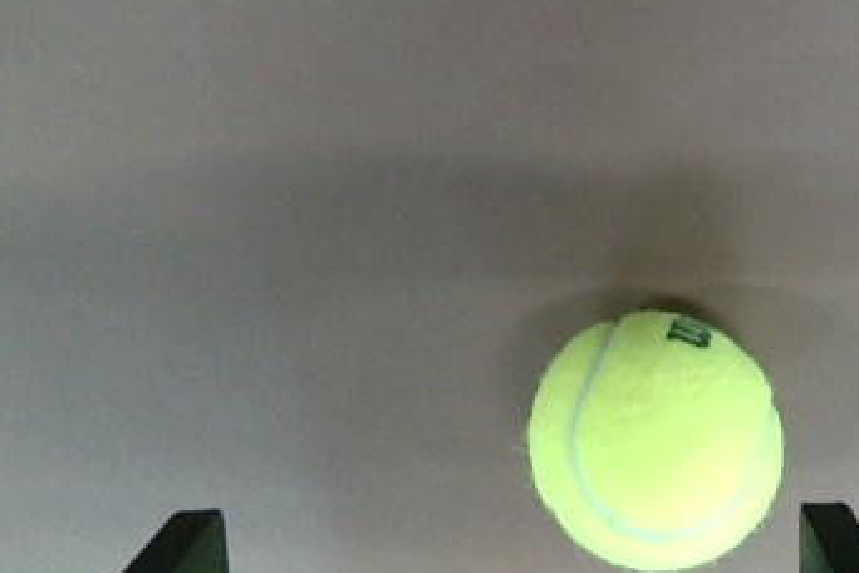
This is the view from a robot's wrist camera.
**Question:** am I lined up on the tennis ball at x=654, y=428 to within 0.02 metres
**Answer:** No

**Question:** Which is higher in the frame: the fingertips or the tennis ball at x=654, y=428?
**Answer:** The tennis ball at x=654, y=428

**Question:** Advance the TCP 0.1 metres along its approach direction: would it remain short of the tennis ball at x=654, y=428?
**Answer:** No

